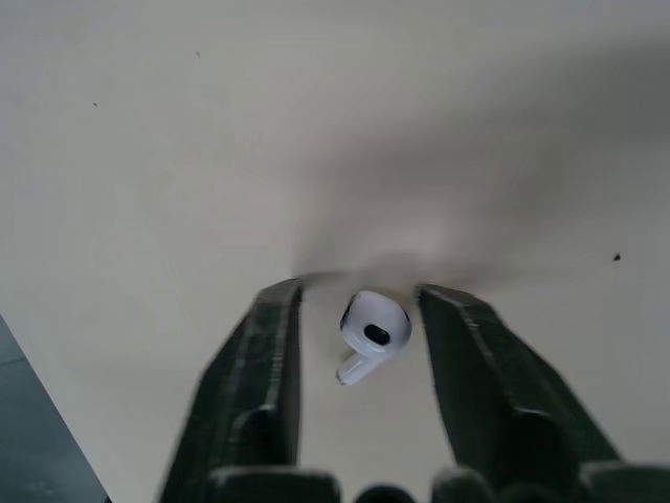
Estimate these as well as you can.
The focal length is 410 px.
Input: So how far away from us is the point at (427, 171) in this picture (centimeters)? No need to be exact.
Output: Approximately 9 cm.
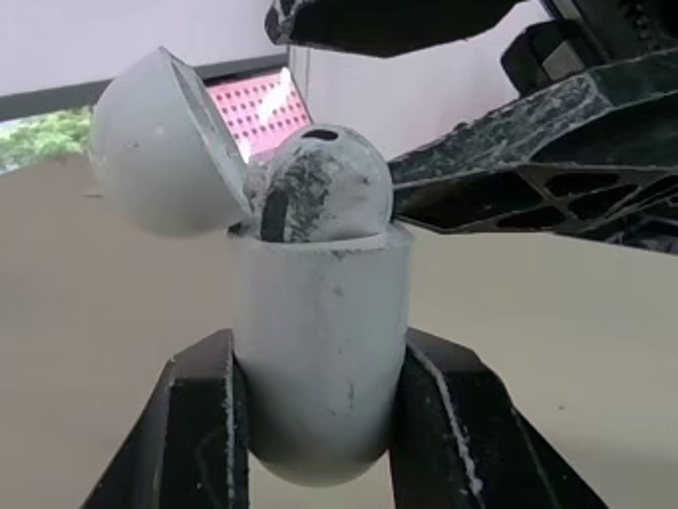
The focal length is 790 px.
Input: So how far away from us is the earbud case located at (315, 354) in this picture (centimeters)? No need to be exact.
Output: Approximately 8 cm.
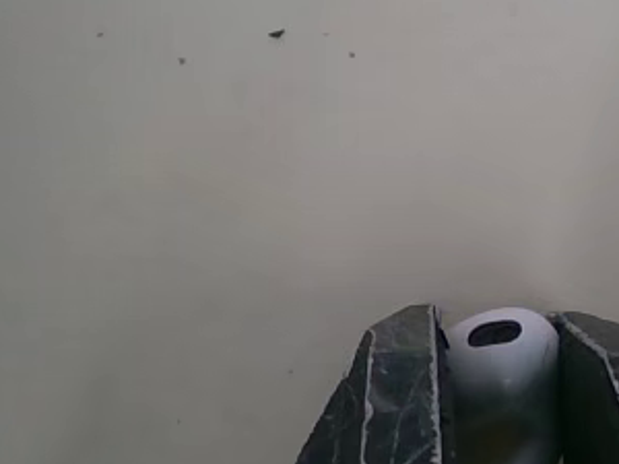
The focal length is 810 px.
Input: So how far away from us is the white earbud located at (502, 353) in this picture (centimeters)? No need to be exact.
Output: Approximately 9 cm.
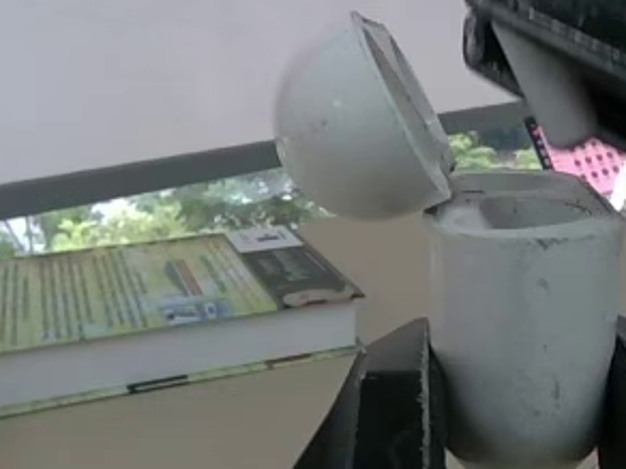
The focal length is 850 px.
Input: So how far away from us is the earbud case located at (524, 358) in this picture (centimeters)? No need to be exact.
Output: Approximately 8 cm.
